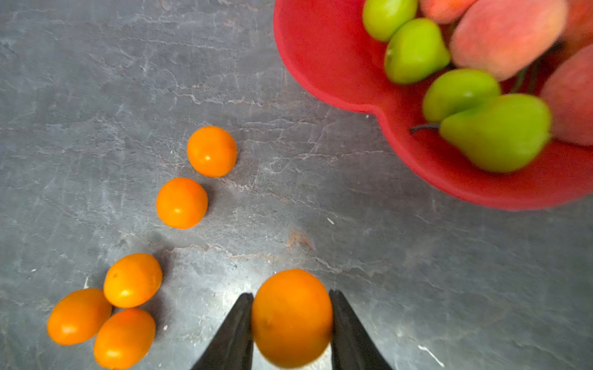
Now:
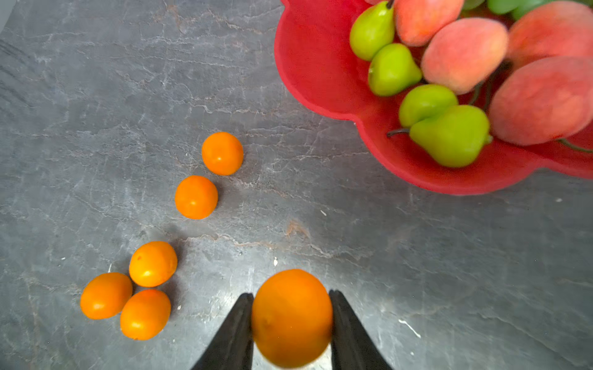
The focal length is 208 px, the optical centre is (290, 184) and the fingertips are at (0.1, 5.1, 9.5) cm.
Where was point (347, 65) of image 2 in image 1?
[359, 47]
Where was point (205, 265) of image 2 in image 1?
[194, 279]
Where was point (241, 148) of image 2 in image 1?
[234, 145]
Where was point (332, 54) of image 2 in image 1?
[342, 32]
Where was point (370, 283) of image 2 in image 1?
[385, 303]
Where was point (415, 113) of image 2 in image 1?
[446, 105]
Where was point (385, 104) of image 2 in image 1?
[406, 95]
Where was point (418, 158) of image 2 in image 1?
[449, 159]
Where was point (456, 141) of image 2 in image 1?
[507, 139]
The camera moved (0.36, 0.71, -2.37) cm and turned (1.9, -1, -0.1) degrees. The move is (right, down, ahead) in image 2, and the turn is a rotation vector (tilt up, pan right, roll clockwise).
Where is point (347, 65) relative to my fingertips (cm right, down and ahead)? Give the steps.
Same point in image 1: (359, 47)
Lens distortion: small
Corrected for the turn = (359, 47) rotated by (-1.9, 1, 0.1) degrees = (362, 56)
Parallax in x = 362 - 347 = 15 px
Pixels from centre = 362 - 290 = 72 px
Depth = (focal length * move right - pixels from centre * move ahead) / parallax = (208 * 0.36 - 72 * (-2.37)) / 15 = (74.88 - (-170.64)) / 15 = 245.52 / 15 = 16.4 cm
Right of the camera ~ 4.5 cm
Down from the camera ~ -8.7 cm
Offset = (right, down, depth) - fingertips = (4.5, -8.7, 16.4) - (0.1, 5.1, 9.5) = (4.4, -13.8, 6.9) cm
If I closed now, would that point be between the fingertips? no
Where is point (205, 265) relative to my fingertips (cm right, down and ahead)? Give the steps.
Same point in image 1: (194, 279)
Lens distortion: small
Corrected for the turn = (194, 279) rotated by (-1.9, 1, 0.1) degrees = (197, 287)
Parallax in y = 287 - 265 = 22 px
Pixels from centre = 287 - 184 = 103 px
Depth = (focal length * move down - pixels from centre * move ahead) / parallax = (208 * 0.71 - 103 * (-2.37)) / 22 = (147.68 - (-244.11)) / 22 = 391.79 / 22 = 17.8 cm
Right of the camera ~ -7.3 cm
Down from the camera ~ 6.4 cm
Offset = (right, down, depth) - fingertips = (-7.3, 6.4, 17.8) - (0.1, 5.1, 9.5) = (-7.4, 1.3, 8.3) cm
If I closed now, would that point be between the fingertips? no
